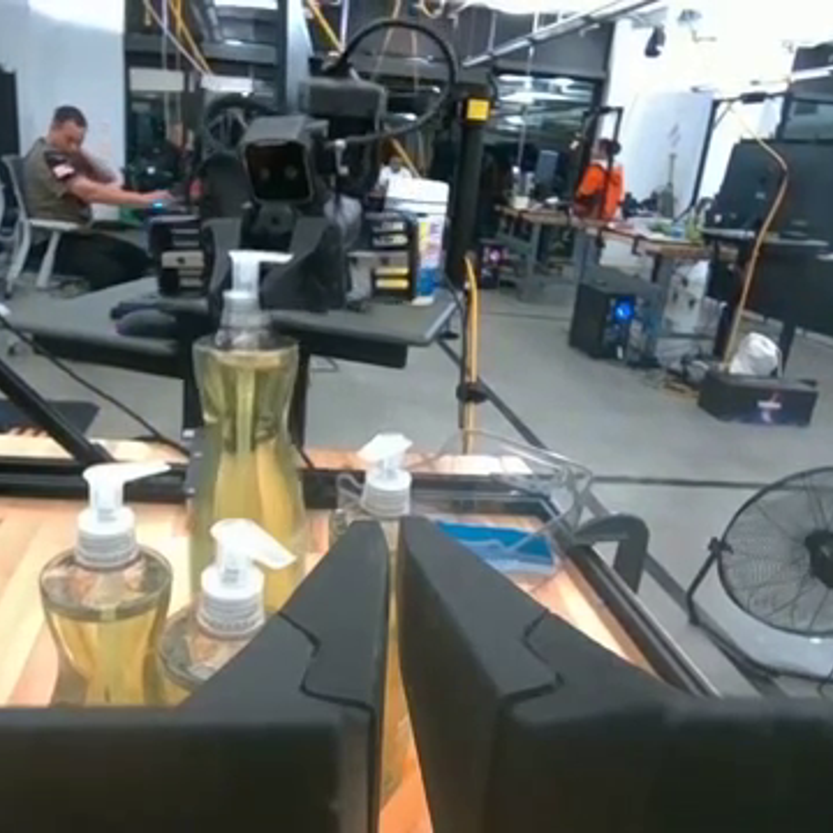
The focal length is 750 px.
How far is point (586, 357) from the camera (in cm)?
525.9
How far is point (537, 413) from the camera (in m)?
4.04
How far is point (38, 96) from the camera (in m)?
5.76
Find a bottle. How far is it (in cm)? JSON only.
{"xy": [105, 581], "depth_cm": 35.0}
